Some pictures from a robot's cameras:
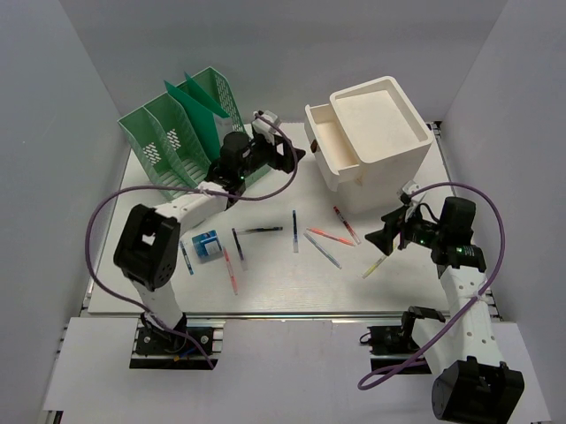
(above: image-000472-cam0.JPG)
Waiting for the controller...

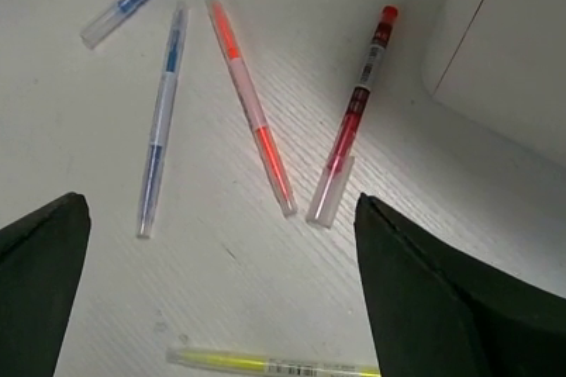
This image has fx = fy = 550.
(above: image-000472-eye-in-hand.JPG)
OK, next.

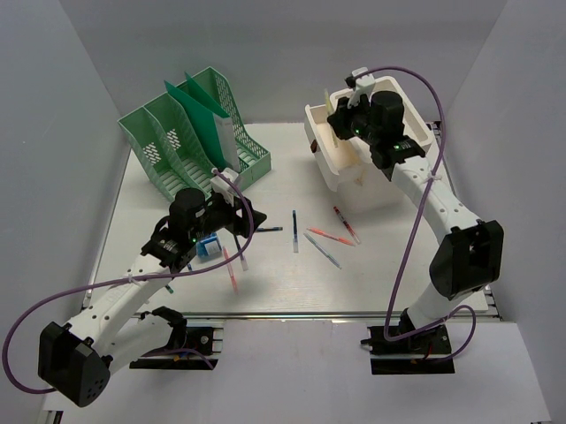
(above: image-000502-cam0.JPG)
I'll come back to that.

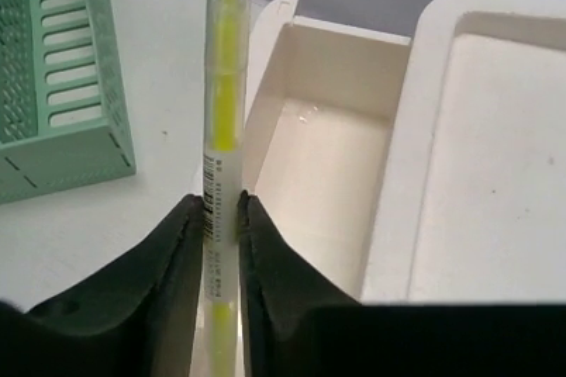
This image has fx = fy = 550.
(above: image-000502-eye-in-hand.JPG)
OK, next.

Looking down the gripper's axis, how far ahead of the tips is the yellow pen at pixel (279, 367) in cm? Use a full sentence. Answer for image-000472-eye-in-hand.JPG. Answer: The yellow pen at pixel (279, 367) lies ahead of the gripper tips, along the gripper axis, by 1.1 centimetres.
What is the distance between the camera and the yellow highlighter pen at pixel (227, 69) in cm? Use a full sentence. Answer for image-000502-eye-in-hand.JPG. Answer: The yellow highlighter pen at pixel (227, 69) is at a depth of 12.5 centimetres.
